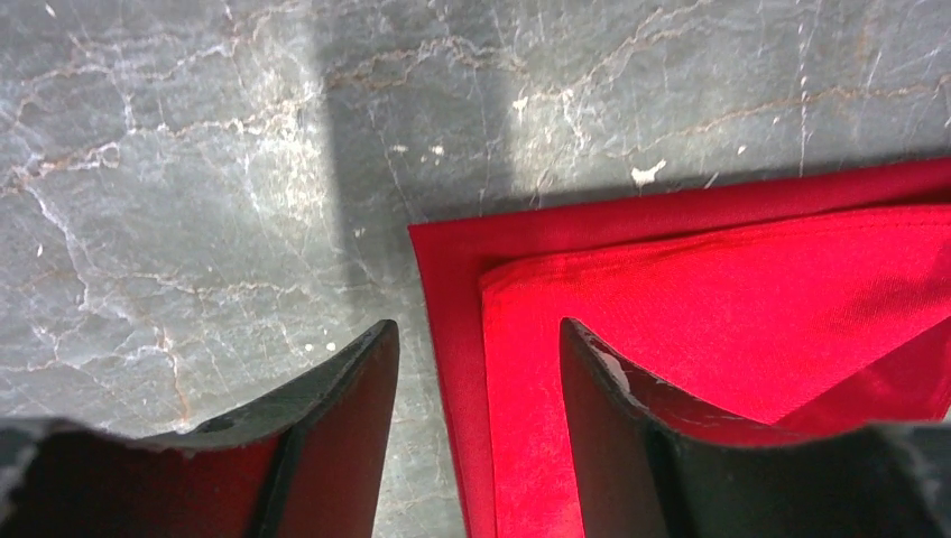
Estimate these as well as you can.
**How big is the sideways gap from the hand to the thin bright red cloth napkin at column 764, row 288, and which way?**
Maybe 10.2 centimeters to the right.

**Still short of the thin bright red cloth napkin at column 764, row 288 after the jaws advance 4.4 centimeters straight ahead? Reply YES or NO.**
NO

